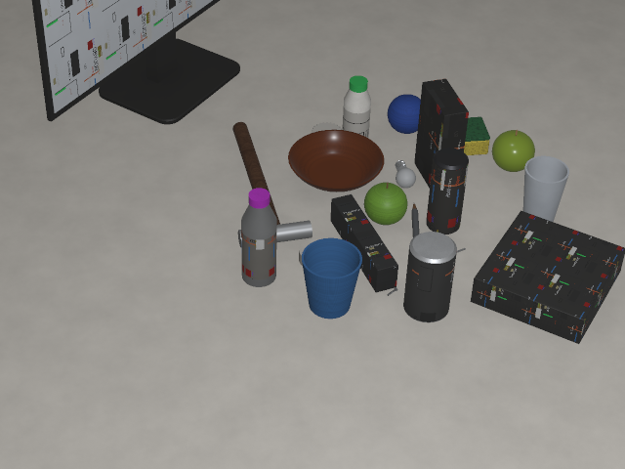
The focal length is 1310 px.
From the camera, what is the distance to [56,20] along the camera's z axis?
1961mm

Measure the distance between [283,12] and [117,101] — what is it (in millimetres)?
423

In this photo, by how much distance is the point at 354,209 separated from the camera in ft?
6.510

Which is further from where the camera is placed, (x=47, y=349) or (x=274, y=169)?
(x=274, y=169)

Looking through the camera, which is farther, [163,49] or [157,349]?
[163,49]

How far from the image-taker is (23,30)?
95.22 inches

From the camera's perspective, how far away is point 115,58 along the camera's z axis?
2.129 metres

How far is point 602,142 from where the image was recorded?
220.7 cm

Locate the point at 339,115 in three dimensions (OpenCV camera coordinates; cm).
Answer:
(4.6, -20.4, 224.4)

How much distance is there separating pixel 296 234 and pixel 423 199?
0.230 m

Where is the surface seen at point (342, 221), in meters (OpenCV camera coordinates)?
(0.045, -0.020, 1.980)

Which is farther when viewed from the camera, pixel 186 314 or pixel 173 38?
pixel 173 38

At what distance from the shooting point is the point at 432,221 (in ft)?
6.574

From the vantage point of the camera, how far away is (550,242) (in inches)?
76.15

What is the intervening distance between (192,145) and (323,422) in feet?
2.081

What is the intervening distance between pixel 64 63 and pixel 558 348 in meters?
0.862

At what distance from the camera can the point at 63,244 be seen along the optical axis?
1974 mm
